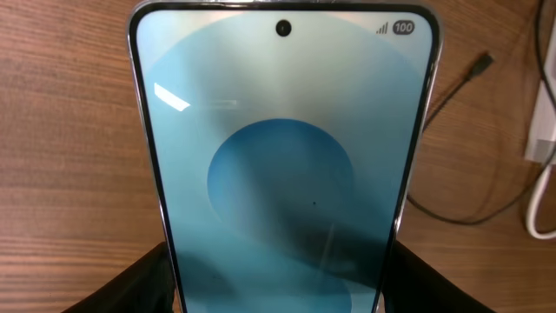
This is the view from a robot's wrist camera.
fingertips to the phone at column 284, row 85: 2.3 inches
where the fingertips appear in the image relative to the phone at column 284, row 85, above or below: below
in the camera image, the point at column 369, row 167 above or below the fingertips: above
